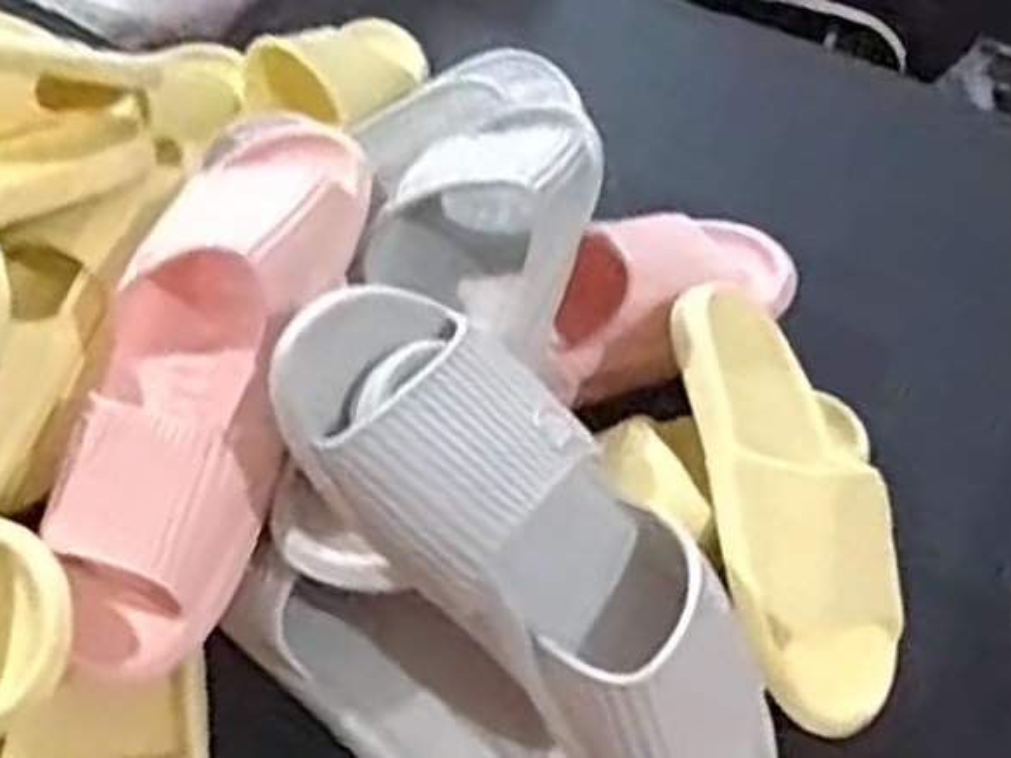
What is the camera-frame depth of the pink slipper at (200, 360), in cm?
60.6
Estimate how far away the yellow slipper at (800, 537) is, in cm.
63.2
